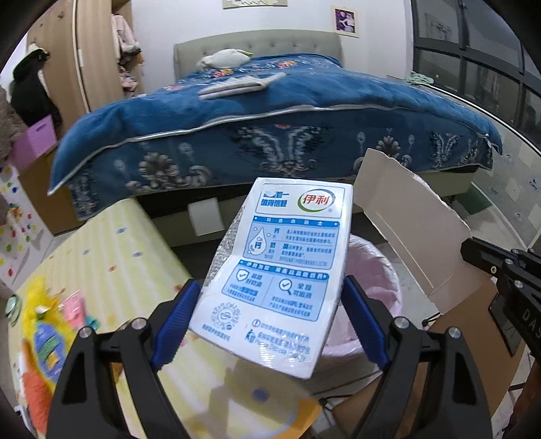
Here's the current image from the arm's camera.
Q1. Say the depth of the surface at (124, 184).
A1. roughly 424mm

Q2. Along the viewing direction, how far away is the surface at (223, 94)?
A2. roughly 359mm

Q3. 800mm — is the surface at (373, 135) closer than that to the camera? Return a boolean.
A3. true

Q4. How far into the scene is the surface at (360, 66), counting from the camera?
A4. roughly 1850mm

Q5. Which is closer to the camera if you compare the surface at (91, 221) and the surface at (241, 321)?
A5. the surface at (241, 321)

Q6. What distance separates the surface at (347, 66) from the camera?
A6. roughly 1849mm

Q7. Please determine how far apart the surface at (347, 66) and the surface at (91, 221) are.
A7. roughly 2827mm

